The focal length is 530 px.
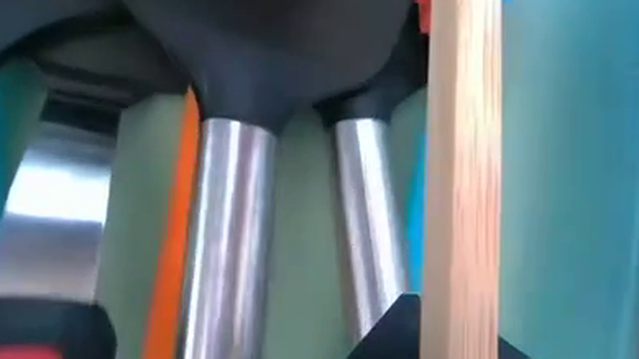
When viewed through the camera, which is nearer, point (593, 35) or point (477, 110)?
point (477, 110)

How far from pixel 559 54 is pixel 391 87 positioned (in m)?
0.07

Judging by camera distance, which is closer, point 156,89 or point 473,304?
point 473,304

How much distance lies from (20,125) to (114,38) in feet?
0.12

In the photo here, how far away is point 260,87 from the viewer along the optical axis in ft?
0.42

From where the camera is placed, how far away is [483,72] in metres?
0.07

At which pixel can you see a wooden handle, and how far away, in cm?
(464, 205), 6.5 cm

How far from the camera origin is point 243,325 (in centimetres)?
11.3

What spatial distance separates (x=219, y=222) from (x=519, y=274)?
109 millimetres

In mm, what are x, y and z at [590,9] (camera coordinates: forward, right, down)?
(173, 90, -57)

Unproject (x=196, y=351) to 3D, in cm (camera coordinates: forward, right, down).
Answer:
(10.7, -2.5, 3.5)

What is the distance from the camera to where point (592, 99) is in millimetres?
174

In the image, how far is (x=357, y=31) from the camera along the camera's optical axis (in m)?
0.14

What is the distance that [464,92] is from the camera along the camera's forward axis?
68 mm

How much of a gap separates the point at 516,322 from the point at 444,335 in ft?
0.41

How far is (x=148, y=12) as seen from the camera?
0.418ft

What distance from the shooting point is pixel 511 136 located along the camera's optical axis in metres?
0.17

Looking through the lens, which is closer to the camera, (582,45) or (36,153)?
(36,153)

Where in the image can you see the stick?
[464, 171]
